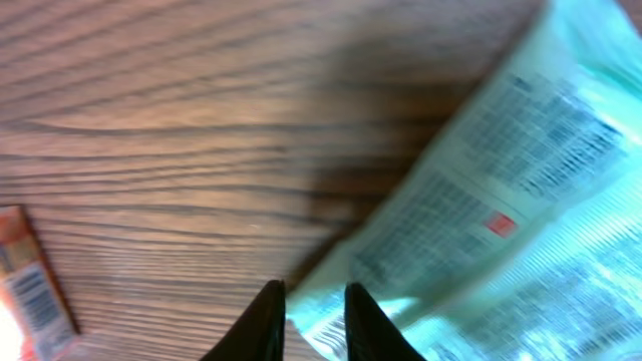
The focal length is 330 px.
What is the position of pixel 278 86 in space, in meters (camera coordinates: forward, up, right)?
(0.105, 0.030, -0.013)

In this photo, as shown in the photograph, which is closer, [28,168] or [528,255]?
[528,255]

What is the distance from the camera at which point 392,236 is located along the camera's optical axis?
4.06 inches

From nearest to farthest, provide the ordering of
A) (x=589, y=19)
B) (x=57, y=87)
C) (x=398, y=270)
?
1. (x=589, y=19)
2. (x=398, y=270)
3. (x=57, y=87)

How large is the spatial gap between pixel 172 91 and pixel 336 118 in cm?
5.9

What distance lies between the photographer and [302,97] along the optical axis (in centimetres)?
10.4

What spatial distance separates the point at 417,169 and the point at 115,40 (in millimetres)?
113

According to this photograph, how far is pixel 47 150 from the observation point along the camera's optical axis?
135 millimetres

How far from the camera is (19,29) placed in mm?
122

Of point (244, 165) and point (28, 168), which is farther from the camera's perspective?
point (28, 168)

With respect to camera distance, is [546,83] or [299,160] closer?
[546,83]

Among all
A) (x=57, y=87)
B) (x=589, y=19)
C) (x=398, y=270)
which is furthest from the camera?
(x=57, y=87)

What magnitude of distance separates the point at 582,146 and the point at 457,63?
1.50 inches

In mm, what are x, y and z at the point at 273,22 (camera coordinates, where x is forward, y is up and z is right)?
(99, 48, -14)

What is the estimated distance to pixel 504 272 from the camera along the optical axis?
94 mm

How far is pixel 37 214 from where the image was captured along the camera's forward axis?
0.147 m

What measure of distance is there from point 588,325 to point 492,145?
6.1 centimetres

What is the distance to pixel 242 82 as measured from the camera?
0.107m

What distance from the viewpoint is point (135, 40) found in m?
0.112

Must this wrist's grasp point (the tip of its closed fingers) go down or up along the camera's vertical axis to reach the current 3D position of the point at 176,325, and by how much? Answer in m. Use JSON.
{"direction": "down", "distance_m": 0.031}

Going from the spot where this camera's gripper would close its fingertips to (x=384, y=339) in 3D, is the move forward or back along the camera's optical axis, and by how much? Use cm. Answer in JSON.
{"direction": "back", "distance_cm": 3.3}

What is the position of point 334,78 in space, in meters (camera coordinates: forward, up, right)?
(0.100, 0.031, 0.005)

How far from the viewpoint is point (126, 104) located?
12.0cm

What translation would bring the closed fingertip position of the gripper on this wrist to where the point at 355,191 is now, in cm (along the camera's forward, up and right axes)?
(1.3, 3.1, 1.3)

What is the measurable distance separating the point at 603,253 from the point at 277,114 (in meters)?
0.102

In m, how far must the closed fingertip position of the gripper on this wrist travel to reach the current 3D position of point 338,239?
0.025

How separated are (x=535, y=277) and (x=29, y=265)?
0.203m
